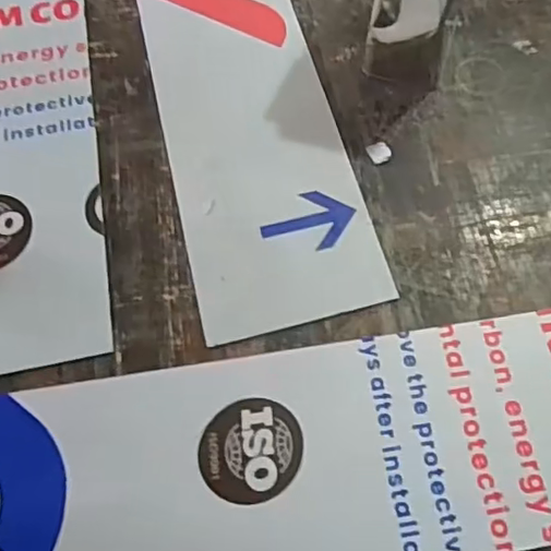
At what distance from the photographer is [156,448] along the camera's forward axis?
78.8 cm

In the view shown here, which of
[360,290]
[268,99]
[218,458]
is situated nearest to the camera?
[218,458]

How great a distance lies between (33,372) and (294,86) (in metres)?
0.461

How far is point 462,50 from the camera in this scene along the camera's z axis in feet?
2.753

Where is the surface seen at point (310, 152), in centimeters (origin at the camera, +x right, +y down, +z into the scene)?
(4.3, -15.2, 76.7)

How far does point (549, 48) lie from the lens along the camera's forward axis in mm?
836

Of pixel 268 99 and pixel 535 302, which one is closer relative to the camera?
pixel 535 302

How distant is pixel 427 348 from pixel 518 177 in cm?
25.8

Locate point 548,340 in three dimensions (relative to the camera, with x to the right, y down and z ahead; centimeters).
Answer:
(28.9, 6.9, 65.8)

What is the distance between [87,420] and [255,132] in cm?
39.7

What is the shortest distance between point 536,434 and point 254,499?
28.1 centimetres

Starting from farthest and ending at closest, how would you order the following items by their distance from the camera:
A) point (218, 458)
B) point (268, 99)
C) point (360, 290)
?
point (268, 99), point (360, 290), point (218, 458)

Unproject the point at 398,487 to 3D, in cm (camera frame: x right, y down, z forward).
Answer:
(11.8, 20.0, 61.0)

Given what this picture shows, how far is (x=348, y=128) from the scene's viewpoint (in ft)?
2.584

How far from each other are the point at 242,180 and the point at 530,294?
0.357 m

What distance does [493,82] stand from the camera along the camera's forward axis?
0.817 metres

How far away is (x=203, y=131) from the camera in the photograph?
0.788 metres

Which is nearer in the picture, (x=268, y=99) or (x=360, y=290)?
(x=360, y=290)

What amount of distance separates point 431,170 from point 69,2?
56.3 cm

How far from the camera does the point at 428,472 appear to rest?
614 millimetres

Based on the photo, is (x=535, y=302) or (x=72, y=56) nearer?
(x=535, y=302)

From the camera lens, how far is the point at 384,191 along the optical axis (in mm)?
748

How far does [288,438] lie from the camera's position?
2.085 feet
